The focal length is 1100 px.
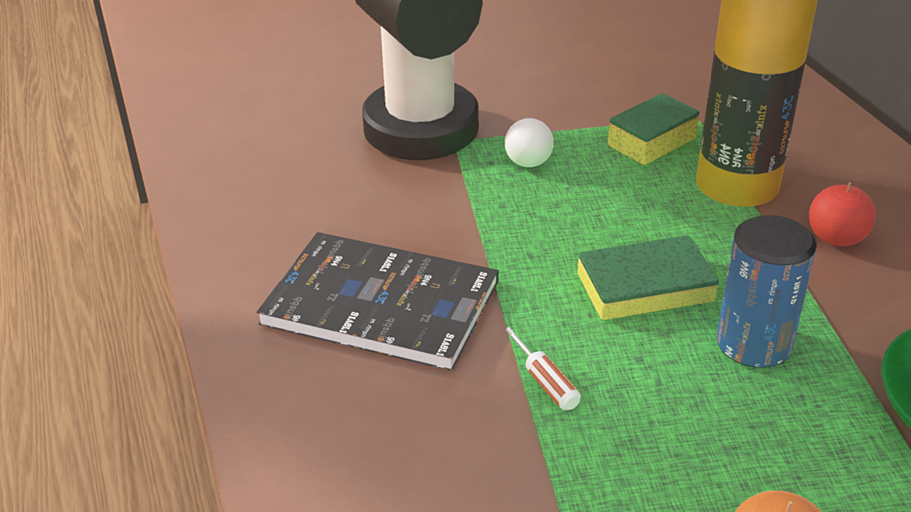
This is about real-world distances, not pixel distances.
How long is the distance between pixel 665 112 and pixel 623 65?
189 millimetres

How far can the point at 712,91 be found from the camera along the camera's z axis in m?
1.10

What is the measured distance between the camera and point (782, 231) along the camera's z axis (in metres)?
0.91

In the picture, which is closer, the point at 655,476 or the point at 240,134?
the point at 655,476

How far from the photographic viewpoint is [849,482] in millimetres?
856

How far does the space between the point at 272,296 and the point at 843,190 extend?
559 millimetres

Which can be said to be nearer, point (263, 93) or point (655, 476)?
point (655, 476)

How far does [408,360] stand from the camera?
97.2 centimetres

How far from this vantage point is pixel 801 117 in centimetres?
129.1

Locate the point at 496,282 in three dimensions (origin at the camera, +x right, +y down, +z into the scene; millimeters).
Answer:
(39, 26, 1054)

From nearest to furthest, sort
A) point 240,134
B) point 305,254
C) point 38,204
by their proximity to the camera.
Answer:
point 305,254
point 240,134
point 38,204

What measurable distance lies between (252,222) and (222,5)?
534 millimetres

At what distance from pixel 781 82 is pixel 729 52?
2.29 inches

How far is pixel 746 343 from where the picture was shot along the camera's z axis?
3.086 feet

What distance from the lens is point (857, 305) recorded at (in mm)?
1025

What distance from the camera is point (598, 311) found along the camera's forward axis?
1012mm

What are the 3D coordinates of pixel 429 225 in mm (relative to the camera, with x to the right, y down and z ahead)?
(-27, -31, 1135)
